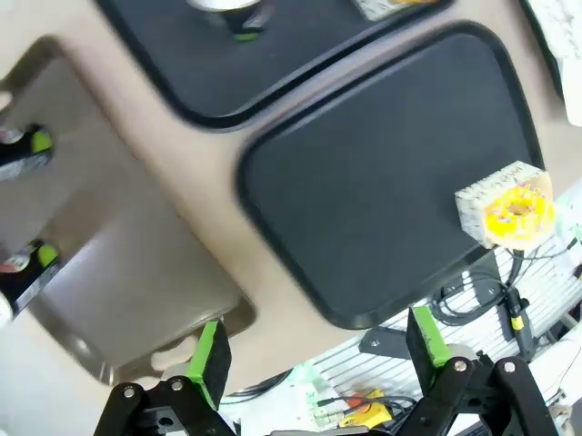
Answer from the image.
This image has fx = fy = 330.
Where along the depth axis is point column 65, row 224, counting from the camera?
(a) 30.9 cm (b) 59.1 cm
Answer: (a) 30.9 cm
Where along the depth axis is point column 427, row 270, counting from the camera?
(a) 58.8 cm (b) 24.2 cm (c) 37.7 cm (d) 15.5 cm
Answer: (c) 37.7 cm
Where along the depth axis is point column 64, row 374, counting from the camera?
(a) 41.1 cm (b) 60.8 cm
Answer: (a) 41.1 cm
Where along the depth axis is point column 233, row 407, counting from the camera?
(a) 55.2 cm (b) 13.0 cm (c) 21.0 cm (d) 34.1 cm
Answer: (a) 55.2 cm
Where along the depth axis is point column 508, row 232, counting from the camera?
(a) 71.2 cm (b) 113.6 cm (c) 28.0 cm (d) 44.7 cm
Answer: (c) 28.0 cm
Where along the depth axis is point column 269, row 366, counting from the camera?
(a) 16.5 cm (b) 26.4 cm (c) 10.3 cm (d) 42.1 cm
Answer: (d) 42.1 cm
